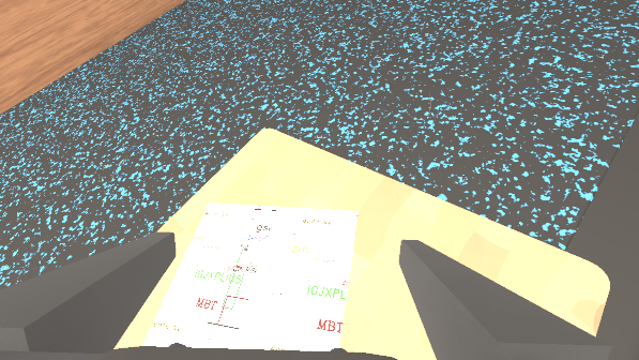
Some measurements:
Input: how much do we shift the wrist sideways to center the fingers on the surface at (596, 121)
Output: right by 35.1 centimetres
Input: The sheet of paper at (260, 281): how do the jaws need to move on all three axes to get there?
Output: left by 4.6 centimetres, down by 12.7 centimetres, forward by 16.6 centimetres
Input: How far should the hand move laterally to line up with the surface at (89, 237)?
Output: left by 31.5 centimetres
